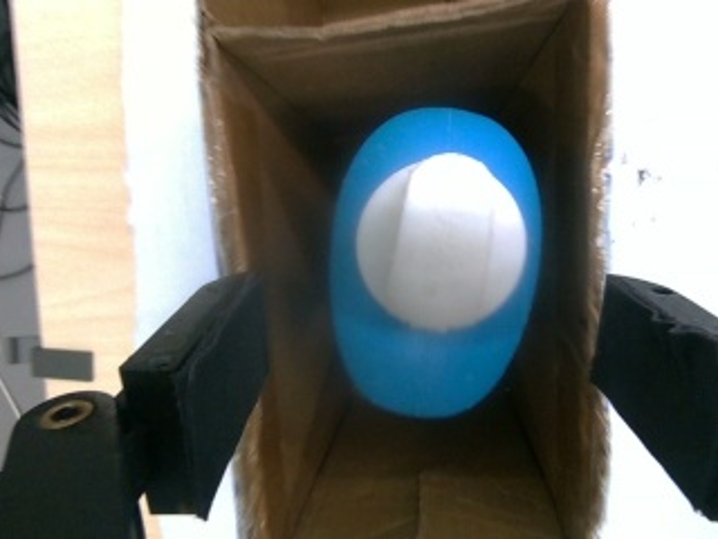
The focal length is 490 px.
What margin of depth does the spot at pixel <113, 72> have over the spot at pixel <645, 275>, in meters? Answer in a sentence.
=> That's about 0.052 m.
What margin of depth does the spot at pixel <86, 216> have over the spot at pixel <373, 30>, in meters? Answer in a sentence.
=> That's about 0.209 m.
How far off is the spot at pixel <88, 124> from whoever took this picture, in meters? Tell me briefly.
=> Somewhere near 0.327 m.
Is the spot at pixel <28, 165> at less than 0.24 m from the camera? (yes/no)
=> No.
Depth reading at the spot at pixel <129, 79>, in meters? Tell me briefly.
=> About 0.312 m from the camera.
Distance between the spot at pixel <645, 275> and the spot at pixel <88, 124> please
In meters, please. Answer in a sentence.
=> It's about 0.359 m.
